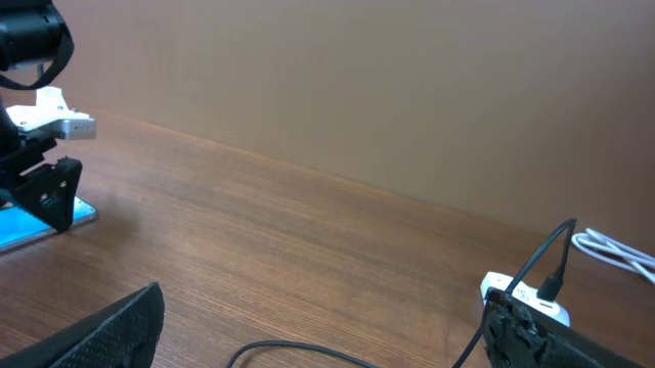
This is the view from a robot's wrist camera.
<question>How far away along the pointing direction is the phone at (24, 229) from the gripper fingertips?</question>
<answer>The phone at (24, 229): 8.6 in.</answer>
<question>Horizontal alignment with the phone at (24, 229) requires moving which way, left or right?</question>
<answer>Pretty sure it's left.</answer>
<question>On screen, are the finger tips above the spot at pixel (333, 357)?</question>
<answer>Yes.</answer>
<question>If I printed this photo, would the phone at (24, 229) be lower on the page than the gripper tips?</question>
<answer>No.</answer>
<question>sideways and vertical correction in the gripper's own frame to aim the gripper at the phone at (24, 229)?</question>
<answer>Go 12.4 in left and 4.6 in down.</answer>
